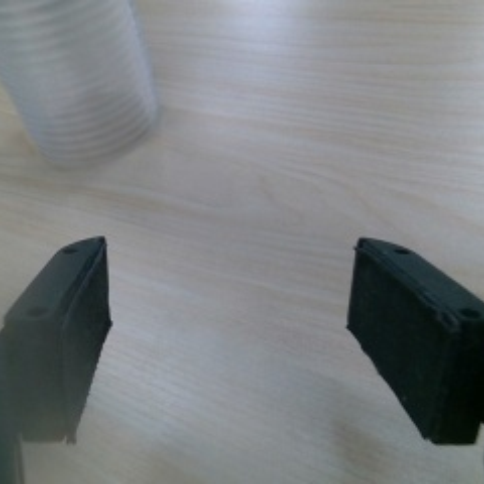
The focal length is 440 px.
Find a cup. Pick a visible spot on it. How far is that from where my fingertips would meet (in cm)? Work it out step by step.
Where the fingertips would meet: pixel (225, 275), depth ≈ 11.2 cm
Cup: pixel (61, 45), depth ≈ 17.0 cm
Forward = object depth - fingertip depth = 17.0 - 11.2 = 5.8 cm
Right of the fingertips ≈ -5.9 cm
Down from the fingertips ≈ -8.5 cm
Total distance = sqrt(forward^2 + right^2 + down^2) = sqrt(5.8^2 + (-5.9)^2 + (-8.5)^2) = 11.9 cm
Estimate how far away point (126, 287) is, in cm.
16.1
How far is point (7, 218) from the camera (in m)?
0.198
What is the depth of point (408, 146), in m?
0.184
